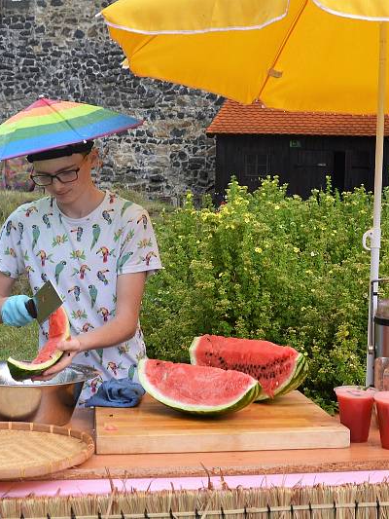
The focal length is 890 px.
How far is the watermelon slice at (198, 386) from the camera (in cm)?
277.9
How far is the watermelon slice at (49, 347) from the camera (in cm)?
275.0
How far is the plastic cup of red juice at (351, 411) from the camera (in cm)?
265.2
